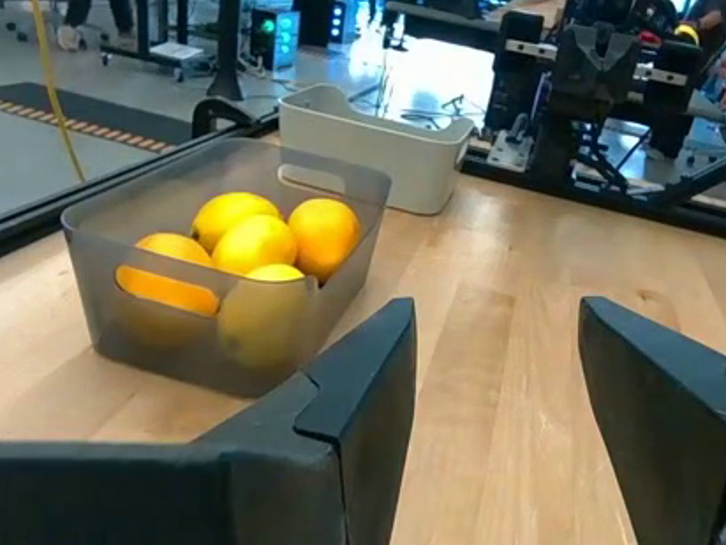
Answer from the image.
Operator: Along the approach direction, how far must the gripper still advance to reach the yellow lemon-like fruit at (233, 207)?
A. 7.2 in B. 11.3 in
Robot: B
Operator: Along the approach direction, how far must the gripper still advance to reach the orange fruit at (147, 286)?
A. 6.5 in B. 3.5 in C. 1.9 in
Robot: A
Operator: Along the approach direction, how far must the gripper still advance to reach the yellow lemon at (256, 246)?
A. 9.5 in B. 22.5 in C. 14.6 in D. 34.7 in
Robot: A
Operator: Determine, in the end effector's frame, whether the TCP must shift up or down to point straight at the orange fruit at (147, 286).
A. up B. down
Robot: B
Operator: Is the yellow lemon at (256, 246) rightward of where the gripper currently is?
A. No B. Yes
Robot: A
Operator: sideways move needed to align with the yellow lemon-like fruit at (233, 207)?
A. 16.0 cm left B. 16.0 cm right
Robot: A
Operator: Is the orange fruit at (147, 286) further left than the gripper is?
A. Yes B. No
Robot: A
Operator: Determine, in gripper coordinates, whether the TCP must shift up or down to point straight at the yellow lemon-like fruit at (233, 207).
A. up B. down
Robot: B
